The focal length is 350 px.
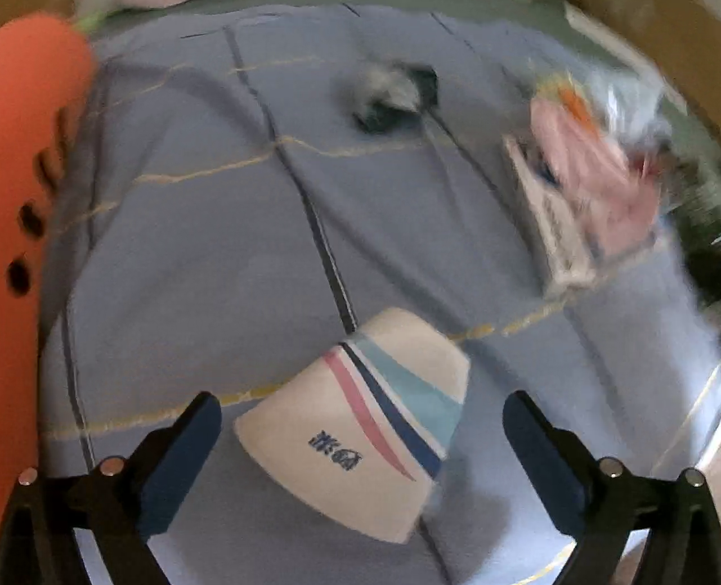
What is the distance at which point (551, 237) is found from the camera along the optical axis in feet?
0.689

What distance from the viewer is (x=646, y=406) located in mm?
187

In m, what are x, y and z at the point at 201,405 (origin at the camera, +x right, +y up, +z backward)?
(-0.048, -0.034, -0.093)

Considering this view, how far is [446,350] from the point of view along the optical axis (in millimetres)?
152

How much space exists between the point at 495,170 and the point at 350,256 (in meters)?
0.151

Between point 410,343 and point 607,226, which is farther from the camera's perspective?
point 607,226

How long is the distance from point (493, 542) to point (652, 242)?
32.2 cm

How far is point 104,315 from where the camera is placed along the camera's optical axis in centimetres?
15.9

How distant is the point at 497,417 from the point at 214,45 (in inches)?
17.73

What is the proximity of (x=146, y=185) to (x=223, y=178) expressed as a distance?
58 mm

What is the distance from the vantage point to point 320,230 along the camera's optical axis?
0.207m

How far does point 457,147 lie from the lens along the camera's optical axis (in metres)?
0.263

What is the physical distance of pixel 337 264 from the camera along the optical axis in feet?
0.653

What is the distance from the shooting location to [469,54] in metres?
0.358

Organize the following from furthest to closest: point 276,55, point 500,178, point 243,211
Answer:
point 276,55 → point 500,178 → point 243,211

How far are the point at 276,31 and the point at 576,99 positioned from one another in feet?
1.125

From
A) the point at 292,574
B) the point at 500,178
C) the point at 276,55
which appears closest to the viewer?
the point at 292,574

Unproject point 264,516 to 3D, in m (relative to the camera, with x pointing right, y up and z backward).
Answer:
(-0.046, -0.107, -0.137)

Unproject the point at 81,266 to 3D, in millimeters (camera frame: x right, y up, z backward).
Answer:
(-183, 18, -172)

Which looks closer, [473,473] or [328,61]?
[473,473]

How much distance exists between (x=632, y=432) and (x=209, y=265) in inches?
12.09

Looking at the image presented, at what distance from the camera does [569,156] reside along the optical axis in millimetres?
223
